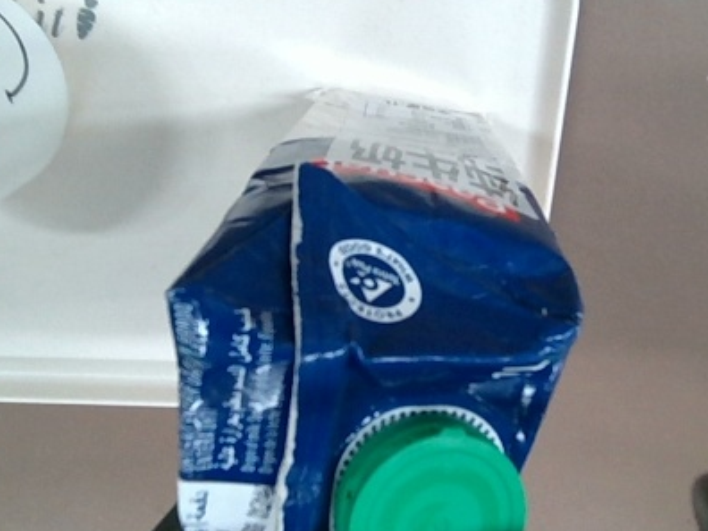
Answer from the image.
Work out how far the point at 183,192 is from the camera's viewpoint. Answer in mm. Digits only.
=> 302
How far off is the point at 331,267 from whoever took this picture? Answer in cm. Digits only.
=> 13.5
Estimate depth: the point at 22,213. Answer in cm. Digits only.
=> 30.8
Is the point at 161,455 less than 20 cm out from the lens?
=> No
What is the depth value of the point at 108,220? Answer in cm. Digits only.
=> 30.8
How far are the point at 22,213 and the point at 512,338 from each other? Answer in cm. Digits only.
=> 25.2
